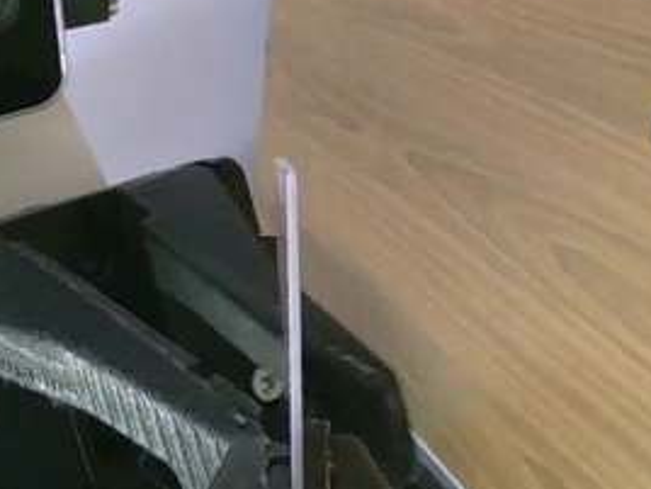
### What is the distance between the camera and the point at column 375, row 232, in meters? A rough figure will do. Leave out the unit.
0.52

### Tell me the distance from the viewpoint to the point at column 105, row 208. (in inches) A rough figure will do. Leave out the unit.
7

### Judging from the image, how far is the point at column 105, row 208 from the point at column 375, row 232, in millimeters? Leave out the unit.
356

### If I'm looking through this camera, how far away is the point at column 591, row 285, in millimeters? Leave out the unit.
358

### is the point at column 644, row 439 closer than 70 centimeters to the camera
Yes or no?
Yes

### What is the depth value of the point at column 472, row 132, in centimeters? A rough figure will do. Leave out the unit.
42

